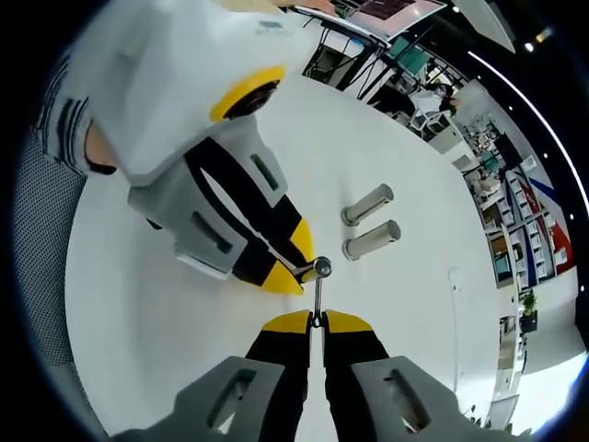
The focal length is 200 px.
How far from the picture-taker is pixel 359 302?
191mm

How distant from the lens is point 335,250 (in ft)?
0.667

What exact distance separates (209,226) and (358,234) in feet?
0.585

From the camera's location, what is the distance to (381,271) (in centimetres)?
22.2

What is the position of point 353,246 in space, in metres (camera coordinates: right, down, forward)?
(0.050, 0.022, 0.199)

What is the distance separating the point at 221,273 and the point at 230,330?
7.1cm

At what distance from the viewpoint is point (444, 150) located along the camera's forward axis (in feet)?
7.775

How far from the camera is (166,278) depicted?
4.76 inches

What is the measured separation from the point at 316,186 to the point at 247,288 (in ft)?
0.453

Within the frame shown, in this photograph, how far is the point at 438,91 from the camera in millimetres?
1509

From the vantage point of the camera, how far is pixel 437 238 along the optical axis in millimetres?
325

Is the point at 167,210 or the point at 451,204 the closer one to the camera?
the point at 167,210

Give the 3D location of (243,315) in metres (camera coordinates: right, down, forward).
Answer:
(-0.051, 0.073, 0.139)

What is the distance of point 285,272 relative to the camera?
0.394 ft

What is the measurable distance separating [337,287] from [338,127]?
0.261 metres

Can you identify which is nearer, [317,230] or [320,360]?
[320,360]

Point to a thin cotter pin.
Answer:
[317, 296]

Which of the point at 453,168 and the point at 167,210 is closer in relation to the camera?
the point at 167,210
